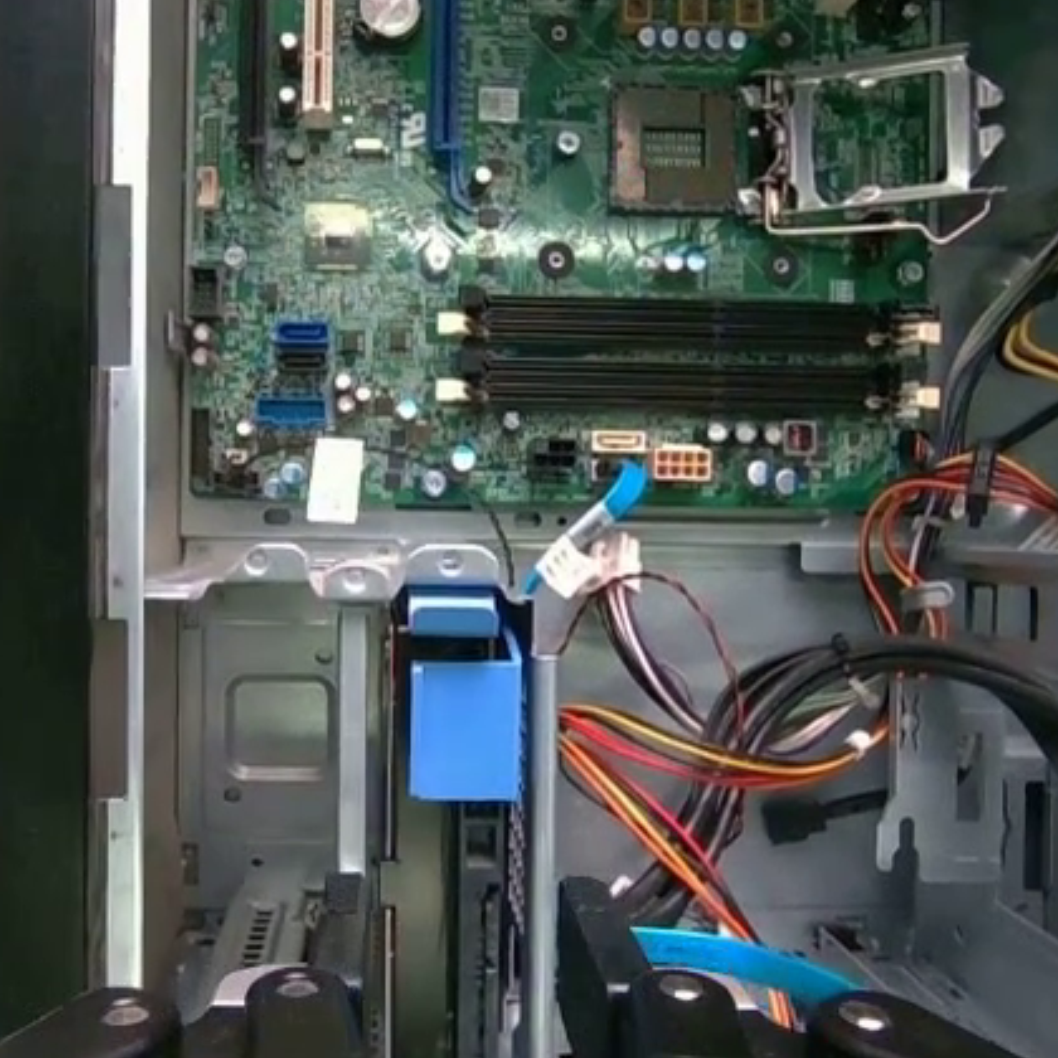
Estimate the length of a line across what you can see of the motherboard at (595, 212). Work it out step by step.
Physical size: about 22.0 cm
Endpoints: (190, 212), (867, 212)
Apparent size = 867 - 190 = 677 px
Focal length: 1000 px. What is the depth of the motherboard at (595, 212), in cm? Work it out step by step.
Depth = focal length * physical size / apparent size = 1000 * 22.0 / 677 = 32.5 cm
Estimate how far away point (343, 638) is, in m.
0.187
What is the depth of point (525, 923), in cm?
19.9
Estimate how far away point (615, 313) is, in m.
0.320
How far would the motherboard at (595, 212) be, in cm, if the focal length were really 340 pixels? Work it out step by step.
Depth = focal length * physical size / apparent size = 340 * 22.0 / 677 = 11.0 cm
